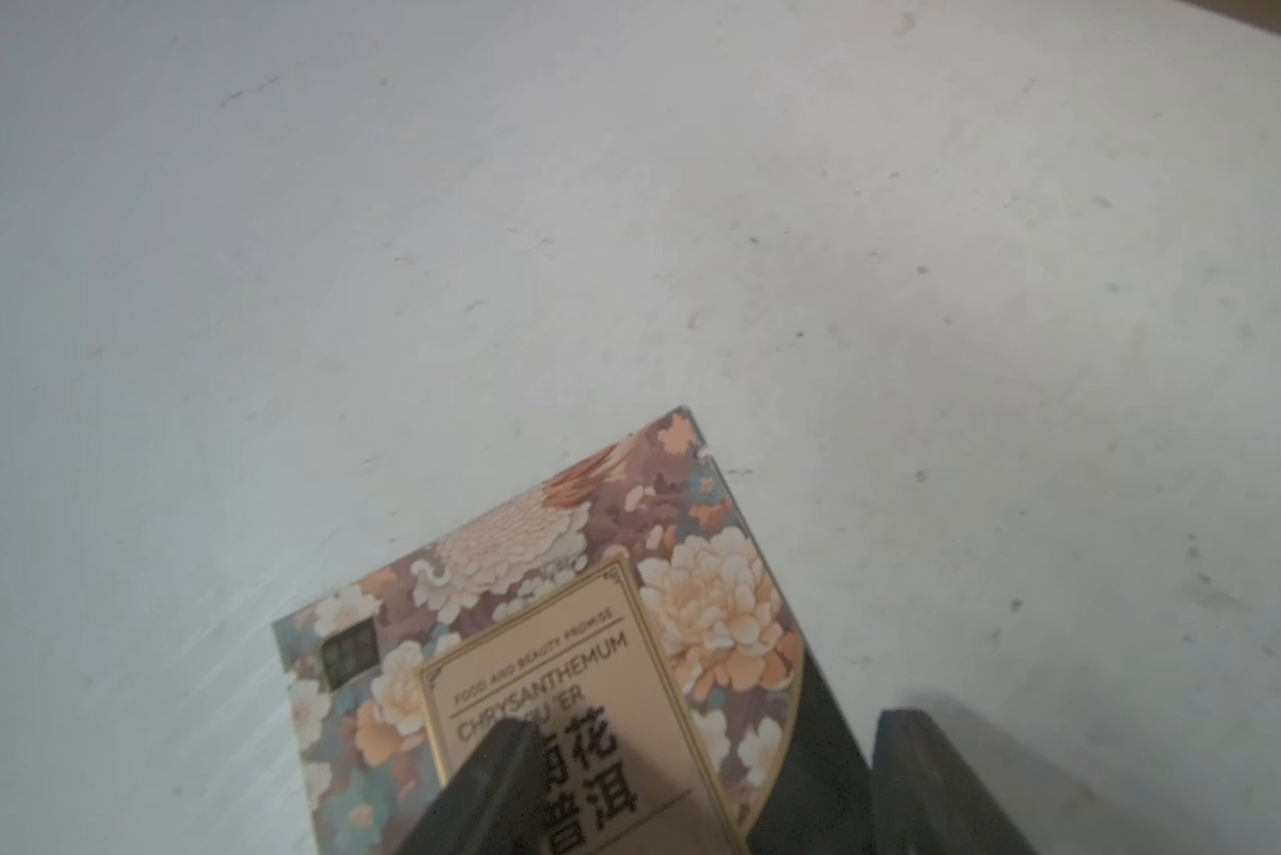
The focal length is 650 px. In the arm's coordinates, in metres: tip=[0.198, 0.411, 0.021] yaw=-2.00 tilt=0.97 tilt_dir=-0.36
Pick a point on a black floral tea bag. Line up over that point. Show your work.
Black floral tea bag: at (562, 612)
Where the gripper would land: (664, 733)
Offset right in the picture ≈ -0.017 m
Offset up in the picture ≈ 0.016 m
Picture right, in the arm's axes = (cos(yaw), sin(yaw)) = (cos(-2.00), sin(-2.00)) = (-0.416, -0.909)
Picture up, in the arm's axes = (-sin(yaw), cos(yaw)) = (0.909, -0.416)
Move = offset right × picture right + offset up × picture up = -0.017 × (-0.416, -0.909) + 0.016 × (0.909, -0.416) = (0.022, 0.009) m
Target = tip + move = (0.198, 0.411) + (0.022, 0.009) = (0.220, 0.420) m
Distance to move = √(0.022² + 0.009²) = 0.024 m
Lined up to begin with (within 0.02 m)? 0.024 ≥ 0.02, so no
